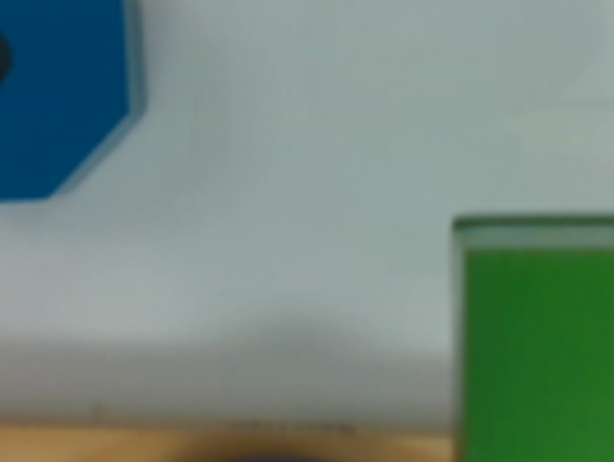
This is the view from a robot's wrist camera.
Can you tell how far the spot at (x=440, y=307) is from the camera? No need to be exact. Answer in a sentence.
From the lens, the spot at (x=440, y=307) is about 14 inches away.

Can you tell how far the spot at (x=450, y=80) is from the camera? No need to be exact. Answer in a sentence.
From the lens, the spot at (x=450, y=80) is about 14 inches away.

Can you tell how far the spot at (x=376, y=205) is from the camera? No need to be exact. Answer in a sentence.
From the lens, the spot at (x=376, y=205) is about 14 inches away.

Can you tell how far the spot at (x=34, y=30) is from the camera? No need to be exact. Answer in a sentence.
From the lens, the spot at (x=34, y=30) is about 13 inches away.

Can you tell how far the spot at (x=551, y=62) is from the camera? No need to be exact. Answer in a sentence.
From the lens, the spot at (x=551, y=62) is about 14 inches away.

Can you tell how far the spot at (x=316, y=459) is from the camera? No need to be exact. Answer in a sentence.
From the lens, the spot at (x=316, y=459) is about 14 inches away.

